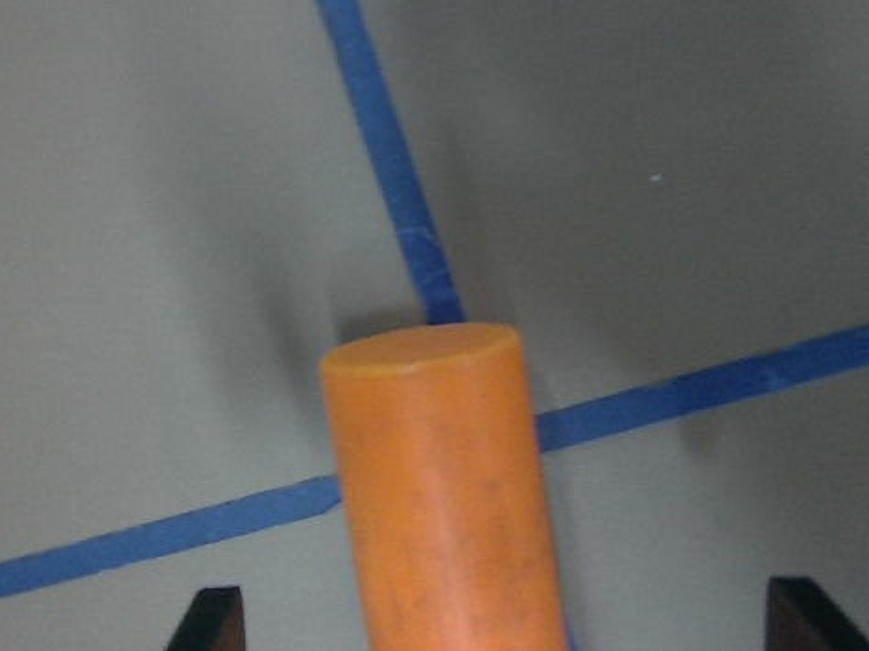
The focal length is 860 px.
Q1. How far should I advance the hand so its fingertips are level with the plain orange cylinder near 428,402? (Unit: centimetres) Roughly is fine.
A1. 2

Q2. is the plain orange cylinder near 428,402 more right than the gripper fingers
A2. No.

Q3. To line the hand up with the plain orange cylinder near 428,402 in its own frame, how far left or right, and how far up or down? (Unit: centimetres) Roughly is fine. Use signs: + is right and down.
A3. (-1, -3)

